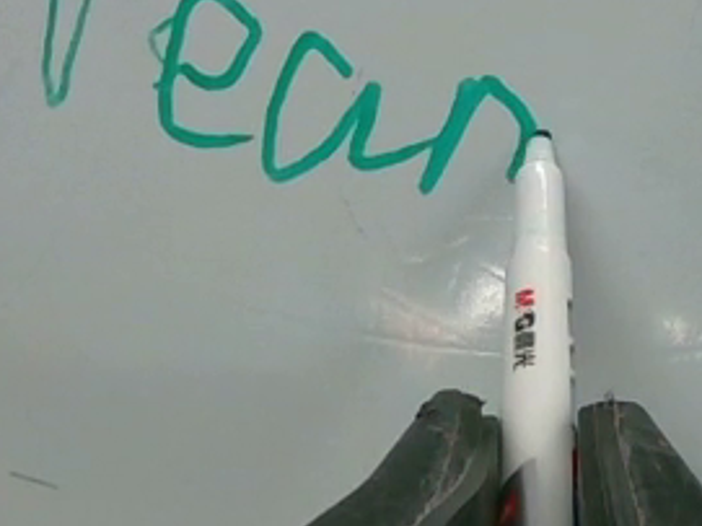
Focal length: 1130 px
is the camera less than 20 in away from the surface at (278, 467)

Yes

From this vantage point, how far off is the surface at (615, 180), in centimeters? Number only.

19.1

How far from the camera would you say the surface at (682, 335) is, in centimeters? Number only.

19.5

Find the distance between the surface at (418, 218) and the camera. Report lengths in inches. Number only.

8.2

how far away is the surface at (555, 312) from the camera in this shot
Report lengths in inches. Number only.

6.3

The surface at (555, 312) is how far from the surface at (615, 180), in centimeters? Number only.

4.1

